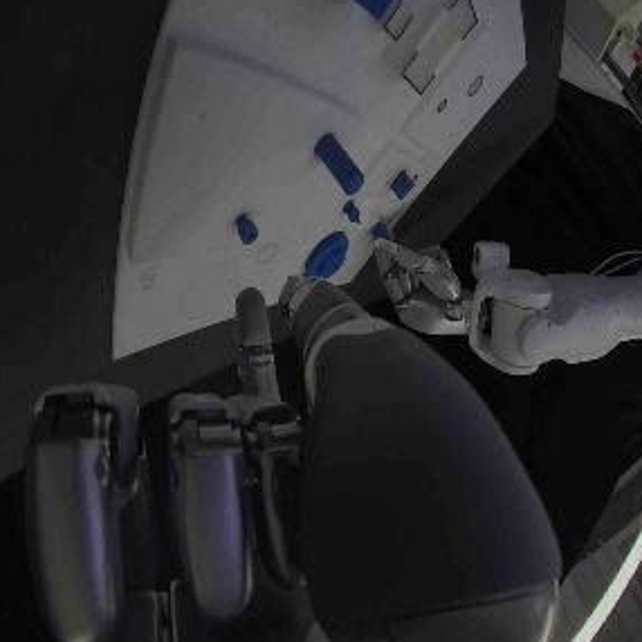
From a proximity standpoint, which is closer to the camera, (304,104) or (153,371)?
(304,104)

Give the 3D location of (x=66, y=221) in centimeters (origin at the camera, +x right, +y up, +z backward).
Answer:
(-14.5, 5.0, -13.5)

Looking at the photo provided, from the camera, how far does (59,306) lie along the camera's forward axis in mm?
163

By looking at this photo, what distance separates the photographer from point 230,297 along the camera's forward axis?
0.30 meters

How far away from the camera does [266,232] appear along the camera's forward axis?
0.24m

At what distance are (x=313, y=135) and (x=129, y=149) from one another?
115 millimetres

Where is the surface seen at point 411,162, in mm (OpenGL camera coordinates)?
(104, 149, -326)

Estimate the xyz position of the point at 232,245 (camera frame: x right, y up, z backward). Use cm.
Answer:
(-6.7, 4.7, -22.2)

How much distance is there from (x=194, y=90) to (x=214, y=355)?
310mm

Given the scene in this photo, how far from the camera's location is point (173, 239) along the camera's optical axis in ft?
0.58

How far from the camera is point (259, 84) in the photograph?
0.14 meters

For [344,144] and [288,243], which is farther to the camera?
[288,243]

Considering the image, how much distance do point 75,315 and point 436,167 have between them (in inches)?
17.00

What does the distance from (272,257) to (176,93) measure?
0.19 meters

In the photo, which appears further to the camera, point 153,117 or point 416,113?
point 416,113

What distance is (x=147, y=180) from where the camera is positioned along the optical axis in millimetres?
137

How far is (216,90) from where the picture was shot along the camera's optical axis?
12.9 centimetres

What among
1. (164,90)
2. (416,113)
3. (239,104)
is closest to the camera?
(164,90)

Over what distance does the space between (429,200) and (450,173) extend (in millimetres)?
54

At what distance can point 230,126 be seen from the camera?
0.15 m

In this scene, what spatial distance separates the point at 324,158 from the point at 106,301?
18.1 cm

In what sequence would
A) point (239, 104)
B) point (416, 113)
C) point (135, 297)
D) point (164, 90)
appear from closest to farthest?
point (164, 90) < point (239, 104) < point (135, 297) < point (416, 113)

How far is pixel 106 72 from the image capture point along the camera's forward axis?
0.340 ft
